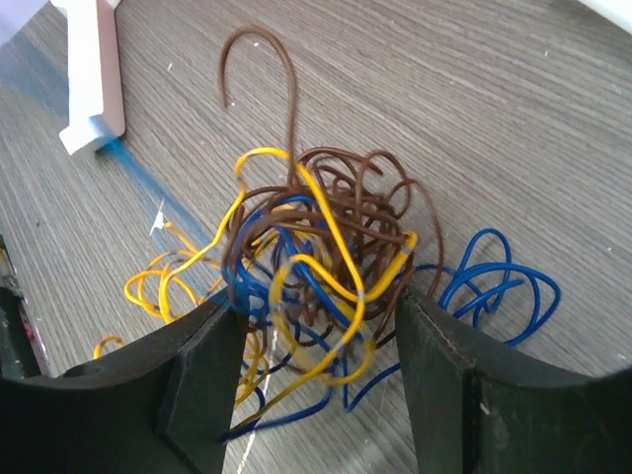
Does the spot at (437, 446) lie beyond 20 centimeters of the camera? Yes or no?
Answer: no
